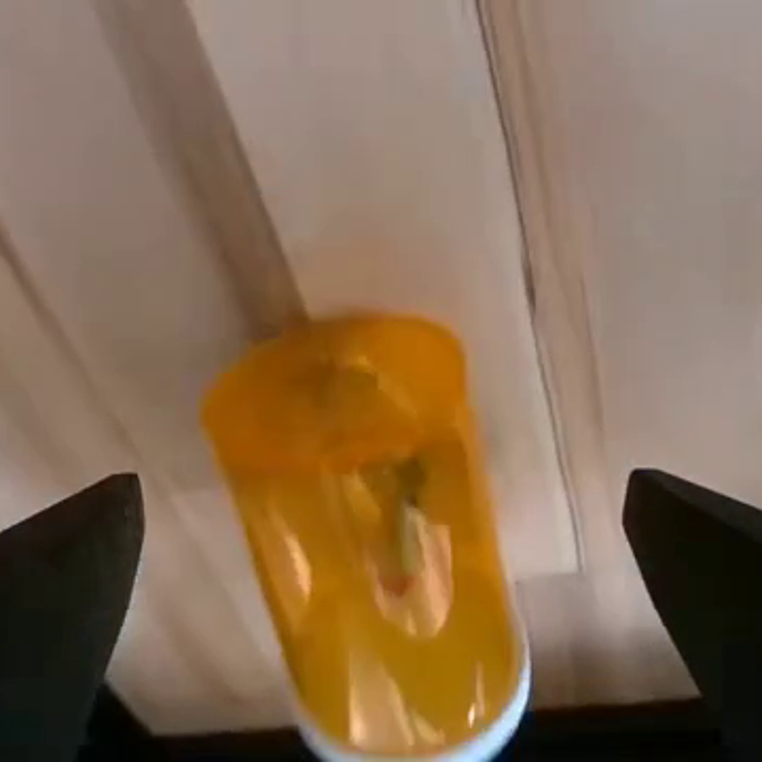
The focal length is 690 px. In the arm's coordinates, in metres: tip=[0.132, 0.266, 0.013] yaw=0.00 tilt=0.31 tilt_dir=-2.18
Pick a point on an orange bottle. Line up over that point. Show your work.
Orange bottle: at (367, 538)
Going straight down, the gripper lands at: (397, 496)
Gap right in the image ≈ -0.004 m
Gap up in the image ≈ -0.001 m
Image right, in the arm's axes = (cos(yaw), sin(yaw)) = (cos(0.00), sin(0.00)) = (1.000, 0.000)
Image up, in the arm's axes = (-sin(yaw), cos(yaw)) = (0.000, 1.000)
Move = gap right × image right + gap up × image up = -0.004 × (1.000, 0.000) + (-0.001) × (0.000, 1.000) = (-0.004, -0.001) m
Target = tip + move = (0.132, 0.266) + (-0.004, -0.001) = (0.128, 0.265) m
Length of the move = √((-0.004)² + (-0.001)²) = 0.004 m
Lined up to begin with (within 0.02 m)? 0.004 < 0.02, so yes
